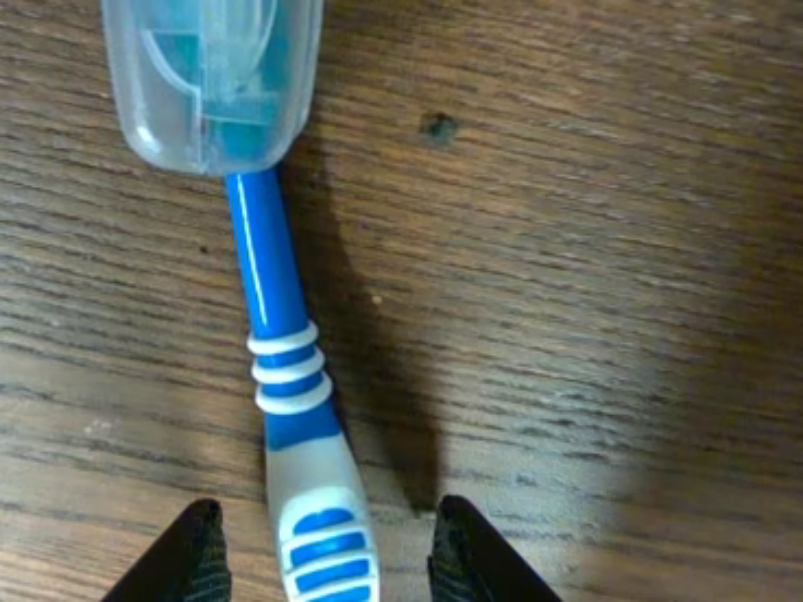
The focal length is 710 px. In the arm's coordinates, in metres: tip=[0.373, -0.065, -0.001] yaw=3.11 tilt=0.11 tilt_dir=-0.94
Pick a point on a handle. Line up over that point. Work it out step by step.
Handle: pixel (332, 579)
Spot straight below the gripper: (329, 535)
Gap right in the picture ≈ 0.001 m
Gap up in the picture ≈ -0.004 m
Picture right, in the arm's axes = (cos(yaw), sin(yaw)) = (cos(3.11), sin(3.11)) = (-1.000, 0.032)
Picture up, in the arm's axes = (-sin(yaw), cos(yaw)) = (-0.032, -1.000)
Move = gap right × picture right + gap up × picture up = 0.001 × (-1.000, 0.032) + (-0.004) × (-0.032, -1.000) = (-0.001, 0.004) m
Goal = tip + move = (0.373, -0.065) + (-0.001, 0.004) = (0.372, -0.061) m
Length of the move = √((-0.001)² + 0.004²) = 0.004 m
Lined up already (within 0.02 m)? 0.004 < 0.02, so yes
